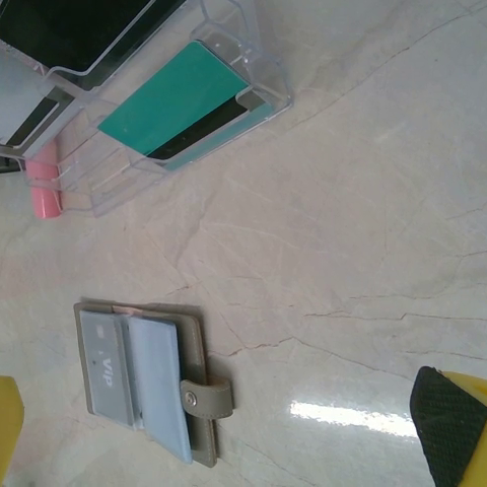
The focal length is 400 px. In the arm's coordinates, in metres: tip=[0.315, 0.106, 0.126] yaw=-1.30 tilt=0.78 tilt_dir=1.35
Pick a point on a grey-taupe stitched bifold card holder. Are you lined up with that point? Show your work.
Grey-taupe stitched bifold card holder: pixel (148, 383)
Where the gripper would land if it went straight down: (387, 296)
Gap right in the picture ≈ -0.164 m
Gap up in the picture ≈ -0.089 m
Picture right, in the arm's axes = (cos(yaw), sin(yaw)) = (cos(-1.30), sin(-1.30)) = (0.267, -0.964)
Picture up, in the arm's axes = (-sin(yaw), cos(yaw)) = (0.964, 0.267)
Move = gap right * picture right + gap up * picture up = -0.164 * (0.267, -0.964) + (-0.089) * (0.964, 0.267) = (-0.130, 0.134) m
Goal = tip + move = (0.315, 0.106) + (-0.130, 0.134) = (0.185, 0.240) m
Distance to move = sqrt((-0.130)^2 + 0.134^2) = 0.187 m
Lined up (within 0.02 m)? 0.187 >= 0.02, so no
